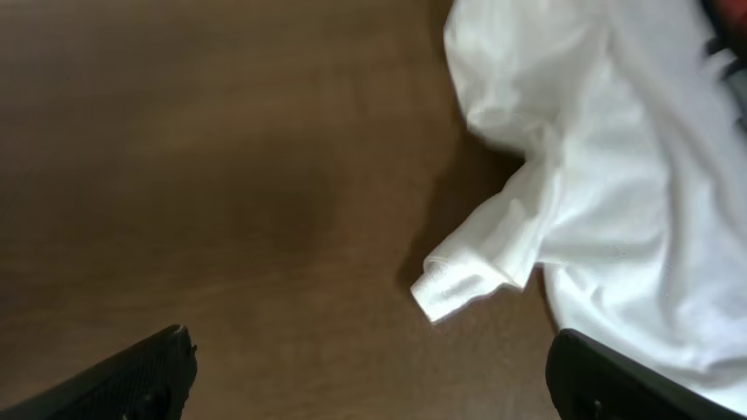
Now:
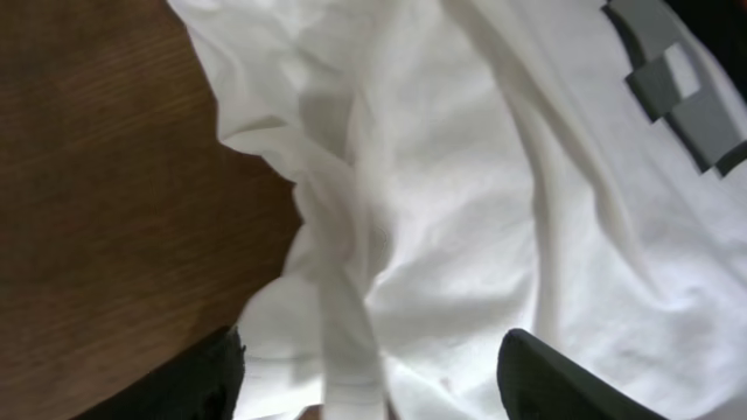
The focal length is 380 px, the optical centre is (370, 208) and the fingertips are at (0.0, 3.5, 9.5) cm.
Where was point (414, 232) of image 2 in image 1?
[588, 191]
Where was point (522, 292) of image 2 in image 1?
[657, 243]
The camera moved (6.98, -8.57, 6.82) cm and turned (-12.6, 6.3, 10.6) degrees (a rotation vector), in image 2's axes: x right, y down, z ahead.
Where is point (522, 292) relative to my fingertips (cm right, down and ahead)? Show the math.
Same point in image 1: (657, 243)
Lens distortion: small
Without the rotation = (657, 243) rotated by (12.6, -6.3, -10.6) degrees = (595, 113)
Parallax in y = 113 - 292 = -179 px
Pixels from centre = 113 - 208 = -95 px
Depth = (focal length · move down - pixels from centre · move ahead) / parallax = (380 · (-8.57) - (-95) · 6.82) / (-179) = (-3256.6 - (-647.9)) / (-179) = -2608.7 / (-179) = 14.6 cm
Right of the camera = (x - centre x) · depth / focal length = (522 - 370) · 14.6 / 380 = 5.8 cm
Down from the camera = (y - centre y) · depth / focal length = (292 - 208) · 14.6 / 380 = 3.2 cm
Offset = (right, down, depth) - fingertips = (5.8, 3.2, 14.6) - (0.0, 3.5, 9.5) = (5.8, -0.3, 5.1) cm
Between the fingers? no
